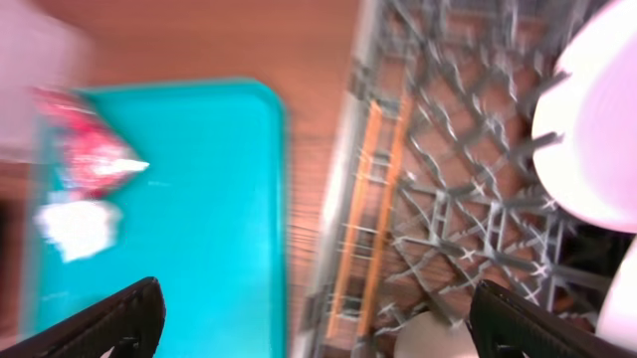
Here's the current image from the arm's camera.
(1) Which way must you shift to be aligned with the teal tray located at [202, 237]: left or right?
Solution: left
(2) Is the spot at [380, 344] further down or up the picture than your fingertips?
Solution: down
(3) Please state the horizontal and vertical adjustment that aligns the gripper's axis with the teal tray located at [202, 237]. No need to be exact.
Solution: 13 cm left, 14 cm down
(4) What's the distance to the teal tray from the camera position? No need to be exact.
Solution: ~37 cm
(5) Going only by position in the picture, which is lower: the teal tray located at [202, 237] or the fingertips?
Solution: the fingertips
